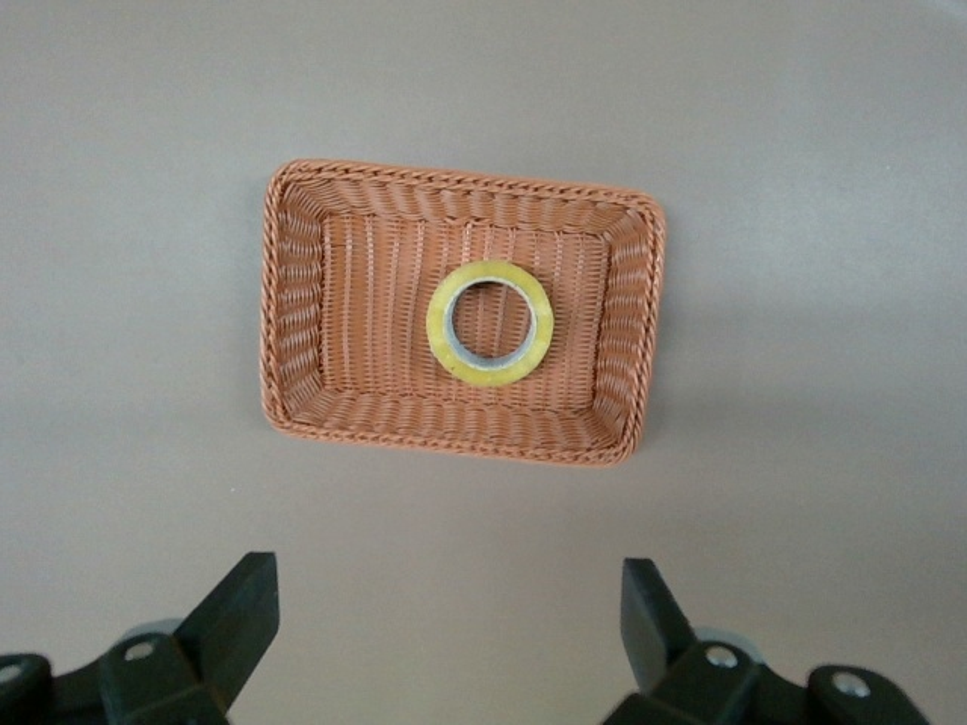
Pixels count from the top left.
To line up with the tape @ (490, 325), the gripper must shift right.
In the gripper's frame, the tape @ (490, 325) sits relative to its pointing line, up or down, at 7 cm up.
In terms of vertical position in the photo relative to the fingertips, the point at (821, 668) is further down.
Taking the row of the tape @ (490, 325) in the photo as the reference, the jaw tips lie below it.
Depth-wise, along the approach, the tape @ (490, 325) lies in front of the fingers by 41 cm.
